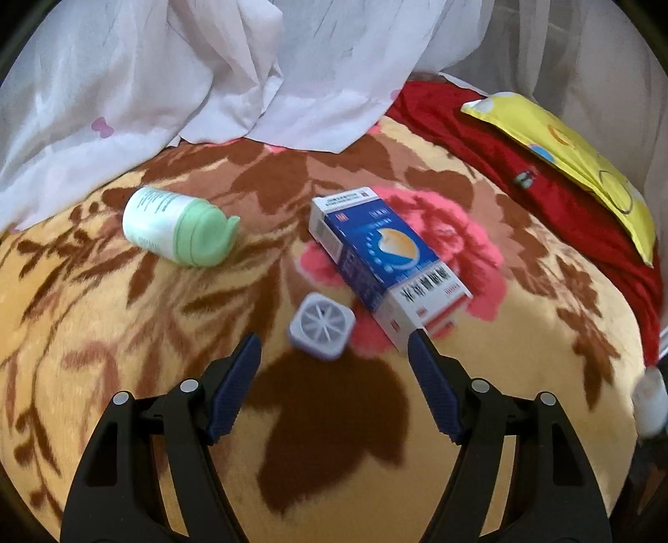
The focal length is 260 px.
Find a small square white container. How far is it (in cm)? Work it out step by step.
Position in the image: (322, 331)
Opposite edges: (295, 313), (348, 341)
Size in pixels = √((348 - 295)² + (341 - 313)²) = 60 px
Actual size ≈ 3.2 cm
Depth = focal length · actual size / size in pixels = 260 · 3.2 / 60 = 13.9 cm
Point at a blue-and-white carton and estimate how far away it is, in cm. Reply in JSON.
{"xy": [386, 265], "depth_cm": 14.8}
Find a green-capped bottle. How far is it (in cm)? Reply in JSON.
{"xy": [180, 228], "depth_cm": 13.6}
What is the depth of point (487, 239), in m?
0.238
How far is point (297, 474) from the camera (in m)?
0.098
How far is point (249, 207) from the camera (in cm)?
20.9
